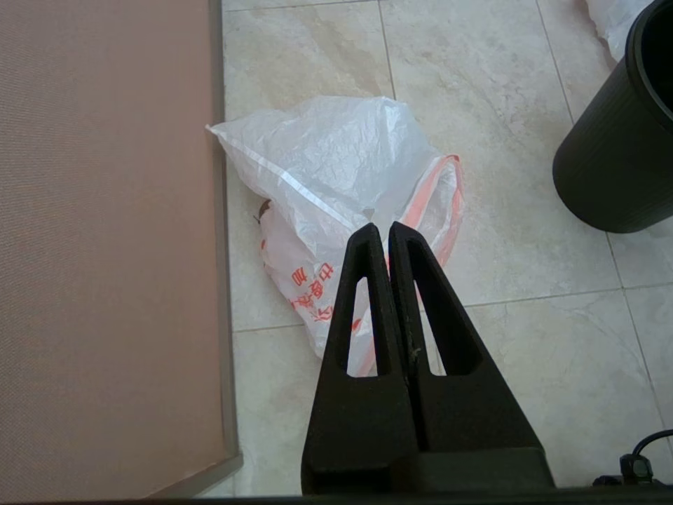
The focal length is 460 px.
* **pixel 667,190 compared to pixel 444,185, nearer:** pixel 667,190
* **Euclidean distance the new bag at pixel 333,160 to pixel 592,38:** 65 centimeters
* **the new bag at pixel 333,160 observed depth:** 58 centimeters
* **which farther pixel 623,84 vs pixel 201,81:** pixel 201,81
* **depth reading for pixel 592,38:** 87 centimeters
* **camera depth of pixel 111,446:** 36 centimeters
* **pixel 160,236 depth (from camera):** 48 centimeters
